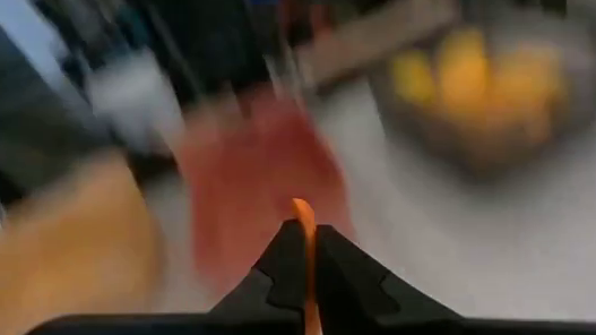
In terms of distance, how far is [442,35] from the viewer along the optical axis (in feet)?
1.427

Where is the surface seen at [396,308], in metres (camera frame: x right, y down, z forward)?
(0.016, 0.023, 0.061)

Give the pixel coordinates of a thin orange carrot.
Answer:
(303, 214)

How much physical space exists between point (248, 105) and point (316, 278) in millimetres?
340

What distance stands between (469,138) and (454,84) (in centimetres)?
6.8

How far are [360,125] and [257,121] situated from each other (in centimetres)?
11.6

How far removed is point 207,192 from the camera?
0.385 metres

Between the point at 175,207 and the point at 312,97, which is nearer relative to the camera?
the point at 175,207

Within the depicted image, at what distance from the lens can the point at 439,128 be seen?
1.050ft

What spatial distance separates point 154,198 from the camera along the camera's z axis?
46.1 centimetres

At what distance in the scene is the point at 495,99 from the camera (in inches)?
11.47

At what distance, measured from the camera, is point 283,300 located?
6.1 centimetres

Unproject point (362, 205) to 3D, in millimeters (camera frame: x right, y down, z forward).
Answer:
(57, 34, 331)

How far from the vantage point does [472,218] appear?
0.927ft

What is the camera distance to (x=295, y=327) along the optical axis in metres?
0.035

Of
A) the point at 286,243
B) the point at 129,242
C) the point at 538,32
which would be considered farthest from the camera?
the point at 538,32

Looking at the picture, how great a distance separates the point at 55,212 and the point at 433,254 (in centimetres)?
40.2
